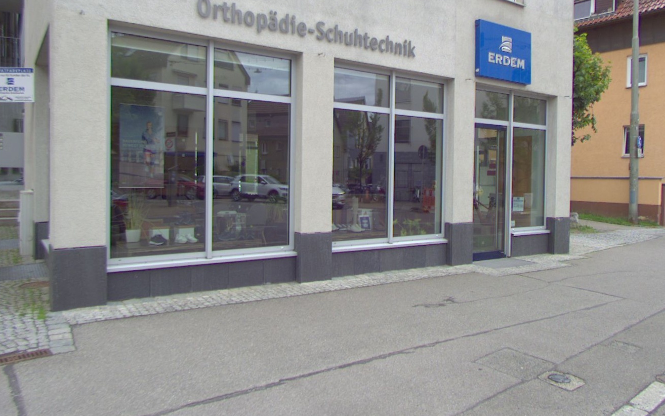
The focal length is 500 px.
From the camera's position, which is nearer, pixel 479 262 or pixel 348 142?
pixel 479 262

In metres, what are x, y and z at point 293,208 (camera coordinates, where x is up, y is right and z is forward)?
(-0.01, -0.53, 6.72)

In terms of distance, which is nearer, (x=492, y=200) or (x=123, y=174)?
(x=123, y=174)

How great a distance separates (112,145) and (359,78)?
457 cm

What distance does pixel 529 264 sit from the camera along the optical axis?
27.6 ft

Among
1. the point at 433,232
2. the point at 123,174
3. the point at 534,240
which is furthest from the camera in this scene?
the point at 534,240

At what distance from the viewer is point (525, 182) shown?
409 inches

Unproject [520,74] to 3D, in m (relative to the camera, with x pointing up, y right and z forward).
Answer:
(2.26, 3.29, 8.77)

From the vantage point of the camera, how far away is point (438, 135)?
332 inches

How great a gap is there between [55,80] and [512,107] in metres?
8.70

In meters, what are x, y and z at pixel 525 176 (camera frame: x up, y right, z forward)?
(0.63, 3.99, 10.40)

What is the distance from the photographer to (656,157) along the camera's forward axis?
64.9ft

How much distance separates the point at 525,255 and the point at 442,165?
2489 millimetres

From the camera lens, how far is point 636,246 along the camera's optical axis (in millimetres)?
11374

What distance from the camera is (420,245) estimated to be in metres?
7.98

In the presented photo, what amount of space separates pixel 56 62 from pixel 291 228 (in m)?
3.25

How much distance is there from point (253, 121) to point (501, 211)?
21.8 feet

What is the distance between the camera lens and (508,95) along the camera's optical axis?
9218mm

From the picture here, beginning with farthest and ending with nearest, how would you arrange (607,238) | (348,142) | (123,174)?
(348,142), (607,238), (123,174)

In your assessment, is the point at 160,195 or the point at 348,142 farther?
the point at 348,142

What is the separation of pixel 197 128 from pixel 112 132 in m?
7.04

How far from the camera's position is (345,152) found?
688 inches

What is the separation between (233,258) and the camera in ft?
20.2
